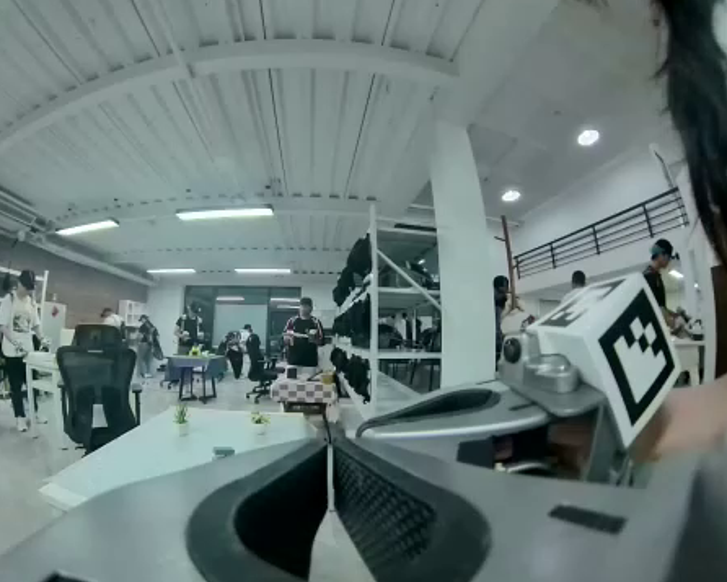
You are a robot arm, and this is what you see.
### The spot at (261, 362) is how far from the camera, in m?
3.91

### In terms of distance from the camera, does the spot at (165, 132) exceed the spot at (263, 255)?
no

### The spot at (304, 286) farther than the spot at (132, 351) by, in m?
3.68

